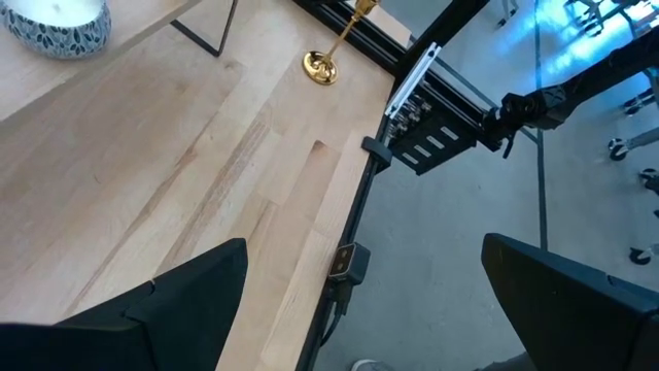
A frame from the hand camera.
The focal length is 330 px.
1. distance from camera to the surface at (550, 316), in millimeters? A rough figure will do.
78
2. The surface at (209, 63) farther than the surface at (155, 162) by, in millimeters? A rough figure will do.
88
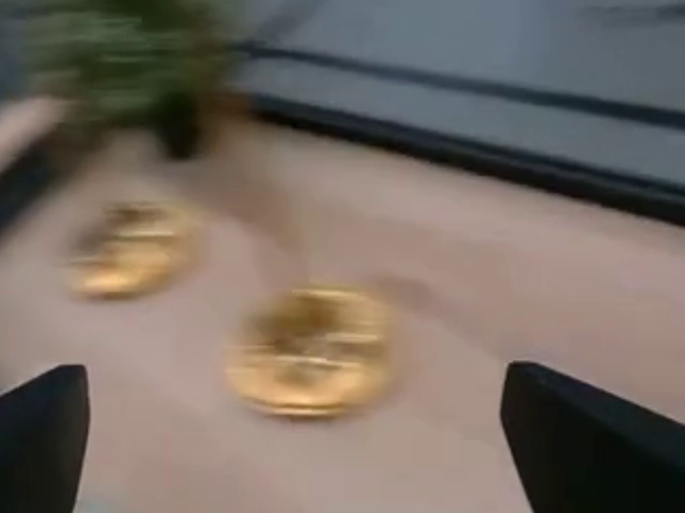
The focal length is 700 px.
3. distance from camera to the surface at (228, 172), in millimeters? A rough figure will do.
618
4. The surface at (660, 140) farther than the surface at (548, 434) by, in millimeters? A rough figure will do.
1626
